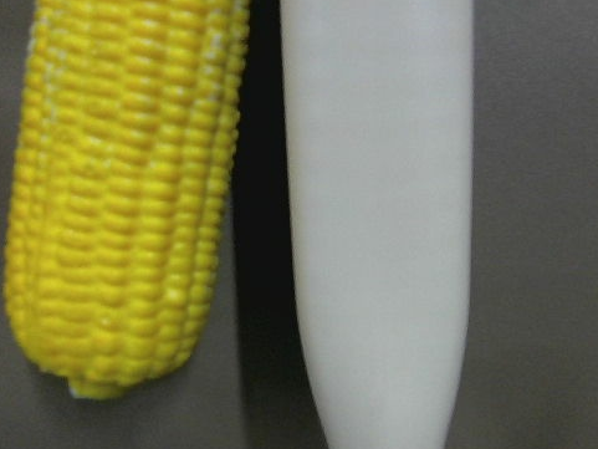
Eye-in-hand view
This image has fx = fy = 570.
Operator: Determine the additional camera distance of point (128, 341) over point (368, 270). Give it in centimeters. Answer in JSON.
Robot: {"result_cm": 3.4}
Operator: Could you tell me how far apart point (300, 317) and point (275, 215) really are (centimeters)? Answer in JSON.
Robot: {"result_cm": 6.7}
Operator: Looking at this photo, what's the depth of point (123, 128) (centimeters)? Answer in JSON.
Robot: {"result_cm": 13.4}
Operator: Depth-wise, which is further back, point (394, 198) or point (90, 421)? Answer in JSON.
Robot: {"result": "point (90, 421)"}
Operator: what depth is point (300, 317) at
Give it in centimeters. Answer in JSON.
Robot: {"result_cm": 12.1}
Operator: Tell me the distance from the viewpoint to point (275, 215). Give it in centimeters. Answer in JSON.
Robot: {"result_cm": 18.4}
